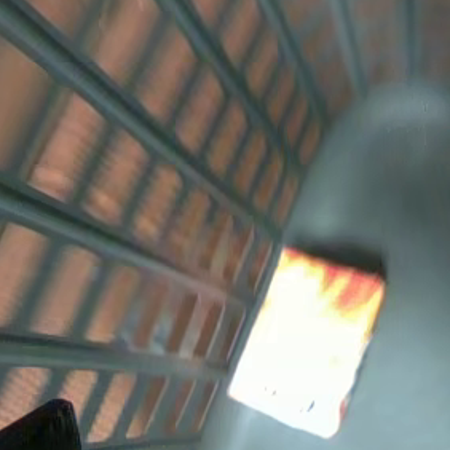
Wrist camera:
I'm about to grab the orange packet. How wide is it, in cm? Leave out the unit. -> 5.3
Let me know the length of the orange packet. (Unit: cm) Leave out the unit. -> 7.5
